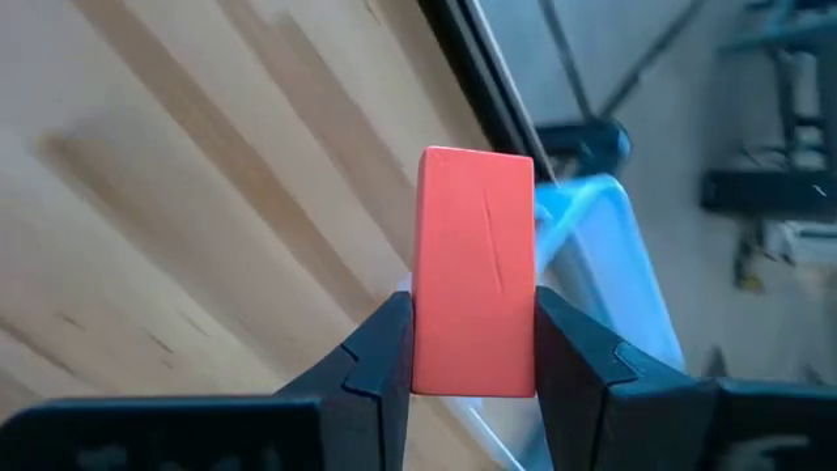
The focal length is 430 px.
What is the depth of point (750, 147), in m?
2.897
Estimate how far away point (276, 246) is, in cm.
20.1
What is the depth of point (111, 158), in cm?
15.9
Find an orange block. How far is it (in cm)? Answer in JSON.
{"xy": [475, 215], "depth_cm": 10.2}
